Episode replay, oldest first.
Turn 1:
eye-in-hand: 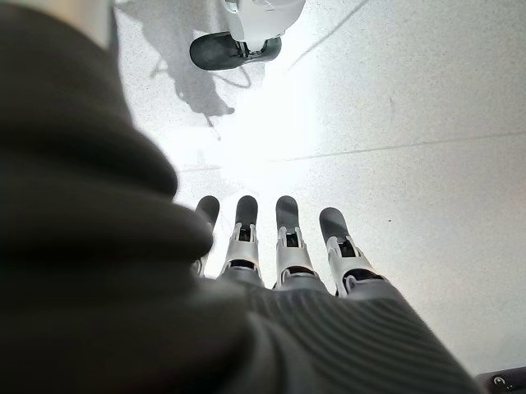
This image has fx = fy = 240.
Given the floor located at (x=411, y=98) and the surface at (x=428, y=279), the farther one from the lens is the surface at (x=428, y=279).
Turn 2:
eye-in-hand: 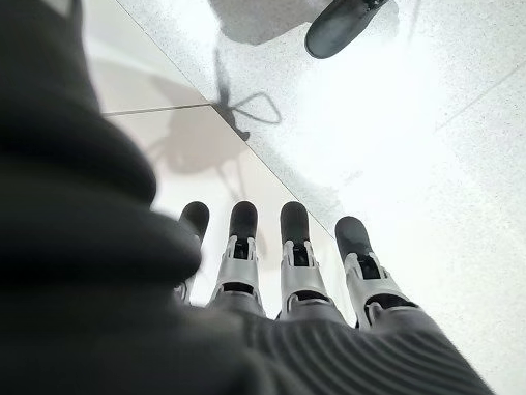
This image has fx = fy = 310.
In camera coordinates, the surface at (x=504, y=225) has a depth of 0.620 metres.
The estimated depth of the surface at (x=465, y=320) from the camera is 0.680 metres.
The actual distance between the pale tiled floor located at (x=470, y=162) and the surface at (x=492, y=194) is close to 0.076 metres.
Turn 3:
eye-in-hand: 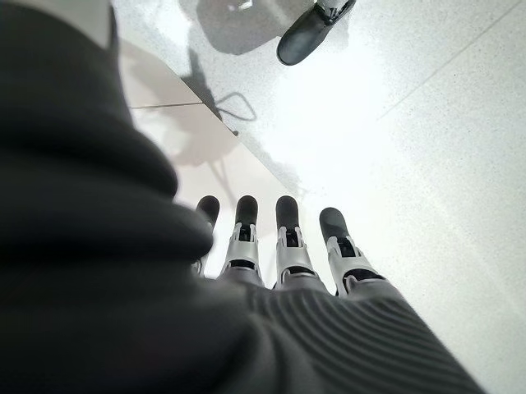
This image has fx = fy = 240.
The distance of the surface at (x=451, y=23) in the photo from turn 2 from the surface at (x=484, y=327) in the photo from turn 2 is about 0.600 metres.
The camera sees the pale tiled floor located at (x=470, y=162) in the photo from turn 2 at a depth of 0.594 metres.
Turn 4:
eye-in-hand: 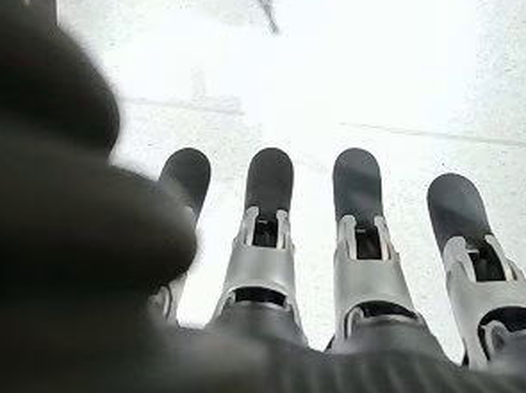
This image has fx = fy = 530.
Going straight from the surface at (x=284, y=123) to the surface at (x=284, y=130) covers 0.008 metres.
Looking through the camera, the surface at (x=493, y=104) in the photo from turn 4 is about 0.536 metres away.
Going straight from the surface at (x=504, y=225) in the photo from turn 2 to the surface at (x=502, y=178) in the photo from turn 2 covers 0.093 metres.
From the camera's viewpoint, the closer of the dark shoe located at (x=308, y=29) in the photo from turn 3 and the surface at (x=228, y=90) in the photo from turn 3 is the dark shoe located at (x=308, y=29) in the photo from turn 3.
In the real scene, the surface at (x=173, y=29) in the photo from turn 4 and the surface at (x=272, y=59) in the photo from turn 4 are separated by 0.110 metres, point to point.
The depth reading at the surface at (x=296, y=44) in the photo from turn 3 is 0.485 metres.
